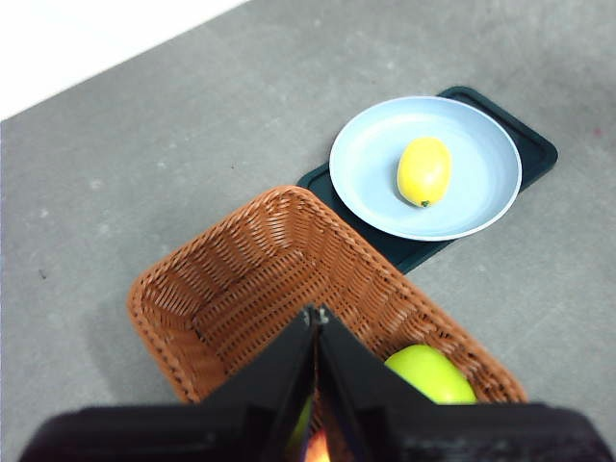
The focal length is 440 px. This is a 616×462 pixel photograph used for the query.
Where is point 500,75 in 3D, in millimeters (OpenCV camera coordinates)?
(242, -205, 577)

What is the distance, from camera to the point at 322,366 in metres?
0.107

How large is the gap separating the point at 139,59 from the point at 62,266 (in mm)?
355

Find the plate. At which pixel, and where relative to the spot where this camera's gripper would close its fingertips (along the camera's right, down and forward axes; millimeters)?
(371,154), offset (65, -121, 394)

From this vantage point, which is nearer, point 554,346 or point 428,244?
point 554,346

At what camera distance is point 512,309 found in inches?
16.02

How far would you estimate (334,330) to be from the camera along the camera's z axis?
0.112m

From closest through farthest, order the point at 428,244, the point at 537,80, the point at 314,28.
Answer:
the point at 428,244 < the point at 537,80 < the point at 314,28

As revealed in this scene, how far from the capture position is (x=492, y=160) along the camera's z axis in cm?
49.2

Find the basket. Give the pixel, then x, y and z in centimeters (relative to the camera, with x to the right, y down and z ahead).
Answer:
[261,278], at (-5.4, 4.8, 44.0)

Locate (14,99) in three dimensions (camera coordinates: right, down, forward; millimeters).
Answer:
(-394, -173, 575)

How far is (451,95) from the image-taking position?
0.562 metres

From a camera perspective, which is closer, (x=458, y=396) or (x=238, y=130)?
(x=458, y=396)

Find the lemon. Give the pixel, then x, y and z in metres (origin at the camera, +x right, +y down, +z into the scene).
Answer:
(424, 170), at (0.110, -0.061, 0.438)

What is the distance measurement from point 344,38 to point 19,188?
48.0 centimetres

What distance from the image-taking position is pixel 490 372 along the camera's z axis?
1.044ft

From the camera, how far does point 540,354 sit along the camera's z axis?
384 millimetres

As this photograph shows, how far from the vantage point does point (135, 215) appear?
19.88 inches

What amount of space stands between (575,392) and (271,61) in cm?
54.4

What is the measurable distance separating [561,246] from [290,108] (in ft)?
1.183
